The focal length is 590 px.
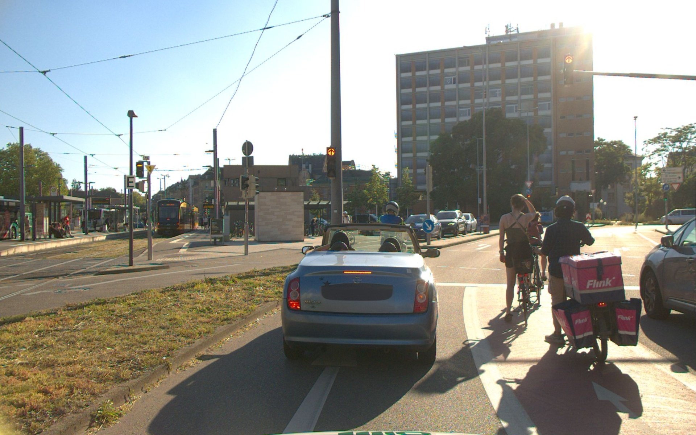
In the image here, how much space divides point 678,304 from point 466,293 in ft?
13.3

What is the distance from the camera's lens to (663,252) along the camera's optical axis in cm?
892

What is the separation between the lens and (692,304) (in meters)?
7.83

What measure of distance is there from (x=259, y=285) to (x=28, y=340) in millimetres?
4885

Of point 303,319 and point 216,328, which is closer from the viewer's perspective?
point 303,319

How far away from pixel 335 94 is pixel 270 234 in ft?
62.3

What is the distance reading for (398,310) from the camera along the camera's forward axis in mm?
5710

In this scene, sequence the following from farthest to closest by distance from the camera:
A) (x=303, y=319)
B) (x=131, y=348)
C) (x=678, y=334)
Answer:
(x=678, y=334) → (x=131, y=348) → (x=303, y=319)

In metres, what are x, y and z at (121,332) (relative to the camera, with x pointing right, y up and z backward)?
(-2.76, -1.35, -6.95)

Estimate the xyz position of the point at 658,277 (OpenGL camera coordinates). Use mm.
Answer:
(4707, -929, -9051)

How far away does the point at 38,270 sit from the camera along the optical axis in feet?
62.3

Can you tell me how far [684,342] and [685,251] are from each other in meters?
1.39

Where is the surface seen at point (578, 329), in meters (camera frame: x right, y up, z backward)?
(2.35, -1.15, -6.10)

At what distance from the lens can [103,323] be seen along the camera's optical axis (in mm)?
7529

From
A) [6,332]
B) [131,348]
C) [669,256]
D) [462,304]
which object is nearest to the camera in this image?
[131,348]

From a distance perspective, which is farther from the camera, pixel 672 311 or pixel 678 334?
pixel 672 311

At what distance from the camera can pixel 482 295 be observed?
37.6 ft

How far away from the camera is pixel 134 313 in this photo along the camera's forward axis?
8.22 m

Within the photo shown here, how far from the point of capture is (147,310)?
27.5 feet

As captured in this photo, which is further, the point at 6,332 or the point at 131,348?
the point at 6,332

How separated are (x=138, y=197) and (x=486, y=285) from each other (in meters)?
11.2

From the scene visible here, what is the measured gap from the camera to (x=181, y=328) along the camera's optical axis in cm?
715

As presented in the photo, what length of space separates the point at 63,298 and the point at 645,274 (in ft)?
35.1
